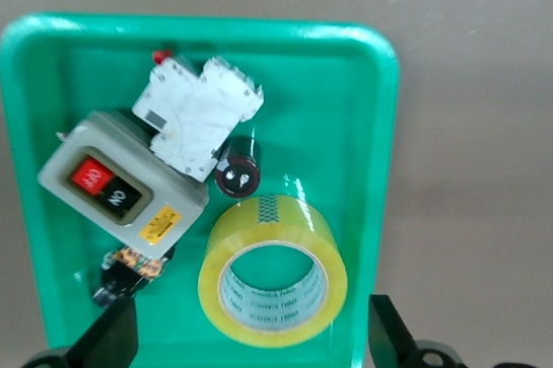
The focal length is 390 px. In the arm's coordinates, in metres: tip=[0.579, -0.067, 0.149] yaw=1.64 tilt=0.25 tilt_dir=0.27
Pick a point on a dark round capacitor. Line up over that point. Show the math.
Dark round capacitor: at (238, 166)
Where the gripper would land: (255, 196)
Offset right in the image ~ -0.009 m
Offset up in the image ~ 0.023 m
Image right, in the arm's axes = (cos(yaw), sin(yaw)) = (cos(1.64), sin(1.64)) = (-0.069, 0.998)
Image up, in the arm's axes = (-sin(yaw), cos(yaw)) = (-0.998, -0.069)
Move = offset right * image right + offset up * image up = -0.009 * (-0.069, 0.998) + 0.023 * (-0.998, -0.069) = (-0.022, -0.011) m
Goal = tip + move = (0.579, -0.067) + (-0.022, -0.011) = (0.557, -0.078) m
Distance to move = sqrt((-0.022)**2 + (-0.011)**2) = 0.025 m
Lined up already (within 0.02 m)? 0.025 >= 0.02, so no
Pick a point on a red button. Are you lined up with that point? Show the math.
Red button: at (91, 176)
Where the gripper would land: (255, 196)
Offset right in the image ~ -0.104 m
Offset up in the image ~ 0.020 m
Image right, in the arm's axes = (cos(yaw), sin(yaw)) = (cos(1.64), sin(1.64)) = (-0.069, 0.998)
Image up, in the arm's axes = (-sin(yaw), cos(yaw)) = (-0.998, -0.069)
Move = offset right * image right + offset up * image up = -0.104 * (-0.069, 0.998) + 0.020 * (-0.998, -0.069) = (-0.013, -0.105) m
Goal = tip + move = (0.579, -0.067) + (-0.013, -0.105) = (0.566, -0.172) m
Distance to move = sqrt((-0.013)**2 + (-0.105)**2) = 0.106 m
Lined up (within 0.02 m)? 0.106 >= 0.02, so no
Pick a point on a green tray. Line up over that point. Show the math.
Green tray: at (322, 128)
Where the gripper would land: (255, 196)
Offset right in the image ~ 0.052 m
Offset up in the image ~ 0.033 m
Image right, in the arm's axes = (cos(yaw), sin(yaw)) = (cos(1.64), sin(1.64)) = (-0.069, 0.998)
Image up, in the arm's axes = (-sin(yaw), cos(yaw)) = (-0.998, -0.069)
Move = offset right * image right + offset up * image up = 0.052 * (-0.069, 0.998) + 0.033 * (-0.998, -0.069) = (-0.037, 0.050) m
Goal = tip + move = (0.579, -0.067) + (-0.037, 0.050) = (0.542, -0.017) m
Distance to move = sqrt((-0.037)**2 + 0.050**2) = 0.062 m
Lined up already (within 0.02 m)? 0.062 >= 0.02, so no
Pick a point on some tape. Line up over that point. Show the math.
Tape: at (283, 317)
Where the gripper would land: (255, 196)
Offset right in the image ~ 0.018 m
Offset up in the image ~ -0.115 m
Image right, in the arm's axes = (cos(yaw), sin(yaw)) = (cos(1.64), sin(1.64)) = (-0.069, 0.998)
Image up, in the arm's axes = (-sin(yaw), cos(yaw)) = (-0.998, -0.069)
Move = offset right * image right + offset up * image up = 0.018 * (-0.069, 0.998) + (-0.115) * (-0.998, -0.069) = (0.114, 0.026) m
Goal = tip + move = (0.579, -0.067) + (0.114, 0.026) = (0.693, -0.041) m
Distance to move = sqrt(0.114**2 + 0.026**2) = 0.117 m
Lined up already (within 0.02 m)? 0.117 >= 0.02, so no
